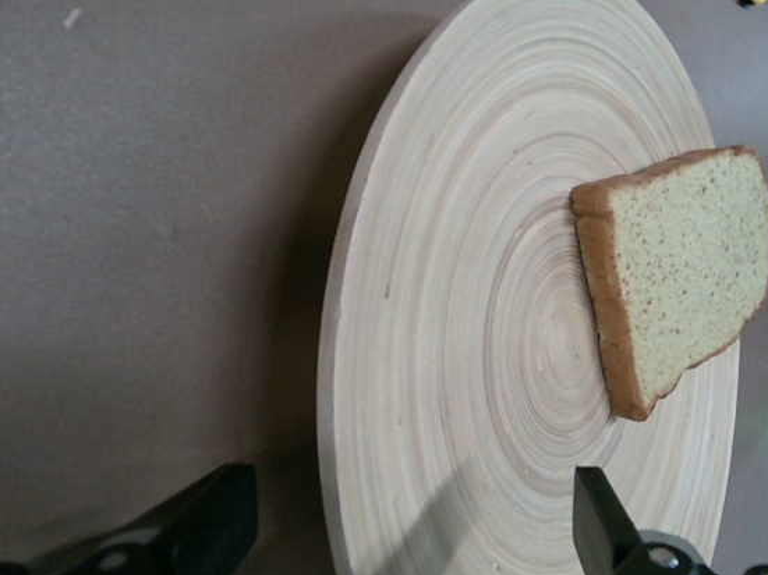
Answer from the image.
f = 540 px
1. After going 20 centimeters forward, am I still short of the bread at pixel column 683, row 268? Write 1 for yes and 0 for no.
0
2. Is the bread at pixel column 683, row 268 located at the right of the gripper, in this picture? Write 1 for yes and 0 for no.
1
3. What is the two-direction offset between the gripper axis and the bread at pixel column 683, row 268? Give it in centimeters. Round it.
Right: 13 centimeters and up: 6 centimeters
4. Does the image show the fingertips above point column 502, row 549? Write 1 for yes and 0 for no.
1
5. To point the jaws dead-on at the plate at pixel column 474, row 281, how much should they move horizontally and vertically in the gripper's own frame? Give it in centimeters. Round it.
Right: 2 centimeters and up: 6 centimeters
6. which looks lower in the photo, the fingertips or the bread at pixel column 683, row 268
The fingertips
